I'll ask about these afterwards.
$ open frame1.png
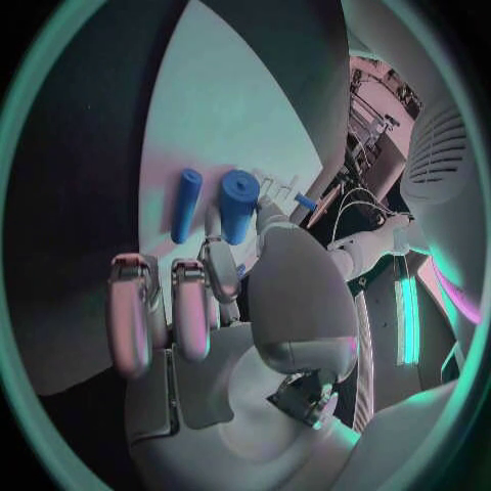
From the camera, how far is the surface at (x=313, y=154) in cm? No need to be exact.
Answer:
22
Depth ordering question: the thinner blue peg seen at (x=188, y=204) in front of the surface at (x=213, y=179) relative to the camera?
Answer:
Yes
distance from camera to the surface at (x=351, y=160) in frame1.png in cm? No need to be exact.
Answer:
53
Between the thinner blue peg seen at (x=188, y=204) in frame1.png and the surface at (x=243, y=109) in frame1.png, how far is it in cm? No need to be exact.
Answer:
7
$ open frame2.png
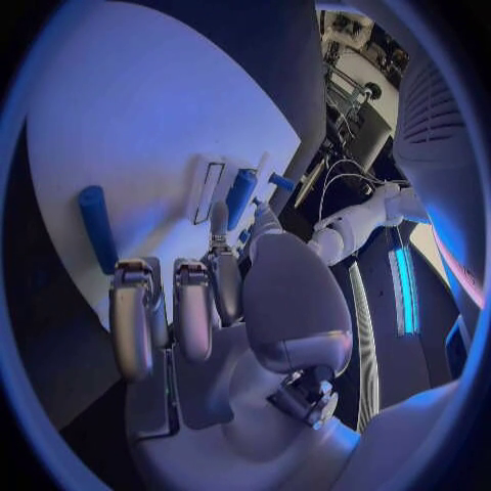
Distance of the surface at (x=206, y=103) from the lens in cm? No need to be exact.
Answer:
7
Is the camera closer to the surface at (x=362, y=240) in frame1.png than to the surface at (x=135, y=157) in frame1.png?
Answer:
No
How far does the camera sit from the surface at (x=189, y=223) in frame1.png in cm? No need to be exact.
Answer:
10
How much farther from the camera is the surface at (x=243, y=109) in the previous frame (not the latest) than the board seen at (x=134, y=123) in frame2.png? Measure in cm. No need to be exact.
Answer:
3
